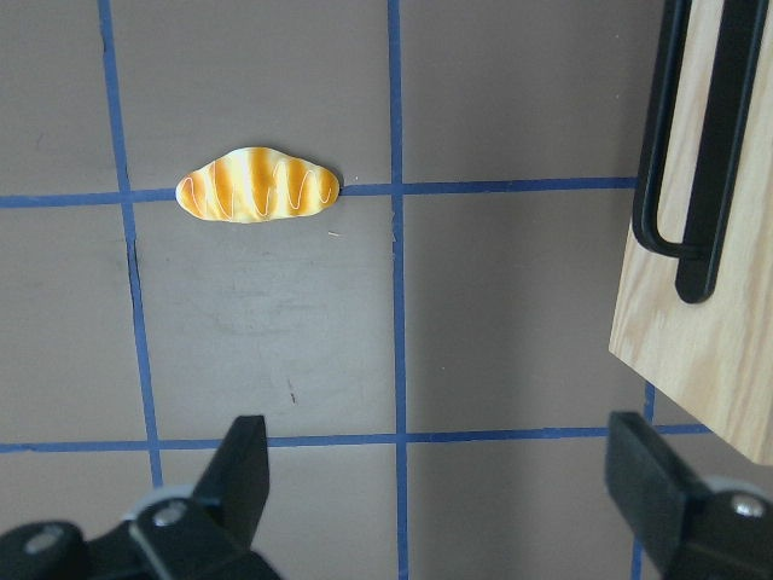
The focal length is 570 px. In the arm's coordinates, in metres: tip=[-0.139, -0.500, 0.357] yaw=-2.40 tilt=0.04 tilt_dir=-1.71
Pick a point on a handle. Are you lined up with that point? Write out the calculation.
Handle: pixel (698, 250)
Where the gripper would land: (405, 259)
Offset right in the image ≈ 0.146 m
Offset up in the image ≈ 0.032 m
Image right, in the arm's axes = (cos(yaw), sin(yaw)) = (cos(-2.40), sin(-2.40)) = (-0.737, -0.675)
Image up, in the arm's axes = (-sin(yaw), cos(yaw)) = (0.675, -0.737)
Move = offset right × image right + offset up × image up = 0.146 × (-0.737, -0.675) + 0.032 × (0.675, -0.737) = (-0.086, -0.122) m
Target = tip + move = (-0.139, -0.500) + (-0.086, -0.122) = (-0.225, -0.622) m
Length of the move = √((-0.086)² + (-0.122)²) = 0.149 m
Lined up (within 0.02 m)? 0.149 ≥ 0.02, so no
